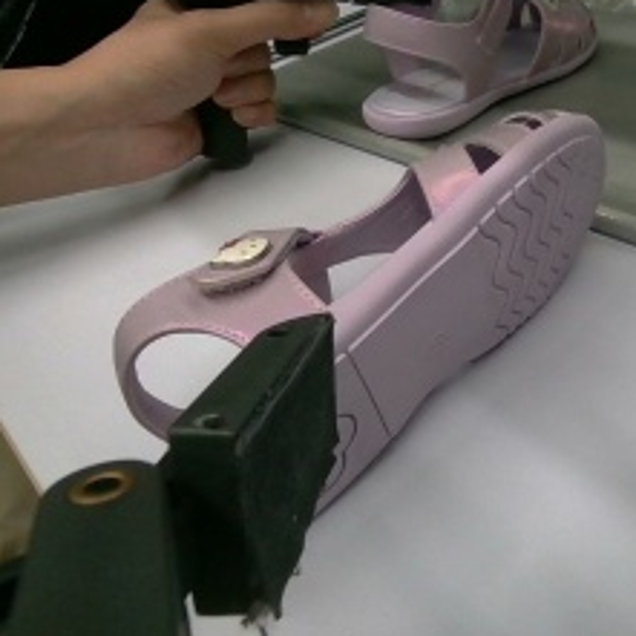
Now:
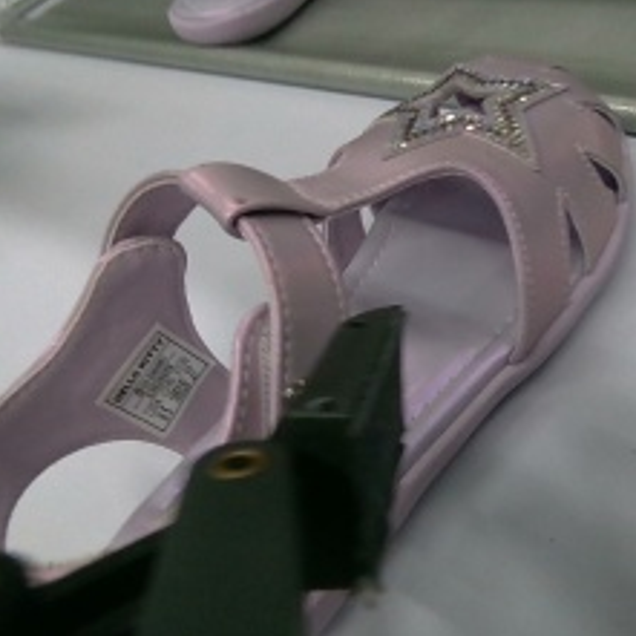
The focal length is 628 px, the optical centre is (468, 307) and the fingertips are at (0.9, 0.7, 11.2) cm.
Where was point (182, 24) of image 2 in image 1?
[372, 115]
